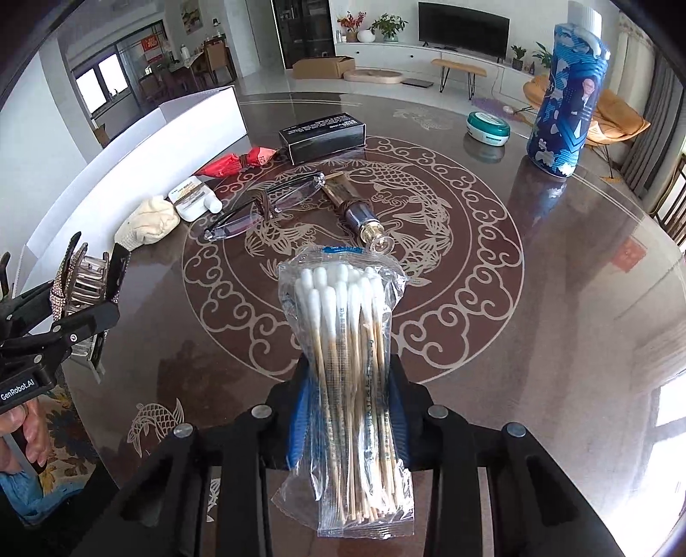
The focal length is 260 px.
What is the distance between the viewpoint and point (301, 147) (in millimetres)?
284

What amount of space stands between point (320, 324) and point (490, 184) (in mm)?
282

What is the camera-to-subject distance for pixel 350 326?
108mm

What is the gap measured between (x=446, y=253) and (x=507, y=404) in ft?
0.44

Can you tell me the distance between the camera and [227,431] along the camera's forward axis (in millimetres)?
73

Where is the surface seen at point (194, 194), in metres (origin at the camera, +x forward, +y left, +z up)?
(0.278, 0.195, 0.128)

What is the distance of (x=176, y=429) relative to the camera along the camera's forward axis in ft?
0.21

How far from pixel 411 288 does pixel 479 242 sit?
87 millimetres

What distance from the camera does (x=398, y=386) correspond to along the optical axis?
9.4 centimetres

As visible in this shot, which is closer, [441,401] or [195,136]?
[441,401]

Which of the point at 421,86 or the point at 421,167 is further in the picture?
the point at 421,86

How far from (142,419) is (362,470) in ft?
0.66

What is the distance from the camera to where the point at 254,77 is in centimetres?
275.1

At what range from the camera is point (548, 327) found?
0.17m

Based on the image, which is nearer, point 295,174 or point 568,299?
point 568,299

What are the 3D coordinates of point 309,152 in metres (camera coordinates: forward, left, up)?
(0.295, 0.048, 0.178)

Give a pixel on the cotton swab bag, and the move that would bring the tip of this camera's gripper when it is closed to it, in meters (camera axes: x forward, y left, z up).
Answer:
[351,364], offset (-0.026, 0.000, 0.008)

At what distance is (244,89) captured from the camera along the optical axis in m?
2.38
